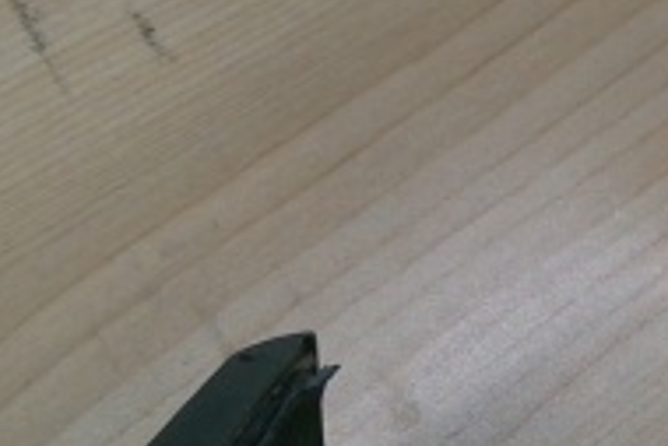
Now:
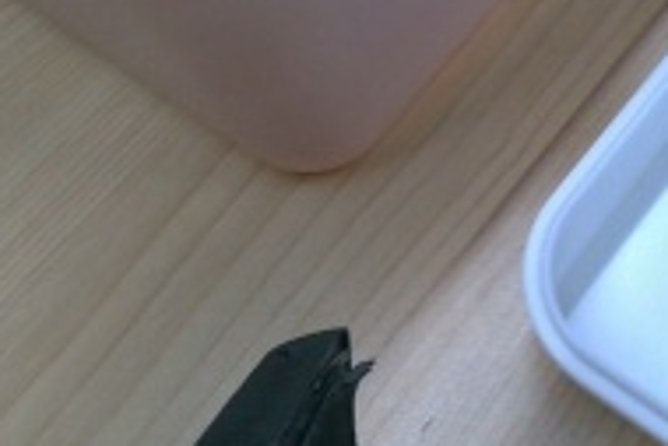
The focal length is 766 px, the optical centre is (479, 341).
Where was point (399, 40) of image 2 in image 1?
out of view
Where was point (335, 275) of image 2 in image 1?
out of view
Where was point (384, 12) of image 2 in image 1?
out of view
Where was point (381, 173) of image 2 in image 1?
out of view
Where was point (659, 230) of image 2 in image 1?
out of view
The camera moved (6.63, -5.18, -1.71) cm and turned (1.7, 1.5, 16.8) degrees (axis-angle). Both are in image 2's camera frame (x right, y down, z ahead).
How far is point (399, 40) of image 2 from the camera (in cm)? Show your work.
In image 1: out of view, so can't triangulate
Estimated depth ~ 18.3 cm
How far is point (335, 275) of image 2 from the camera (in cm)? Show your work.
In image 1: out of view, so can't triangulate
Estimated depth ~ 18.0 cm
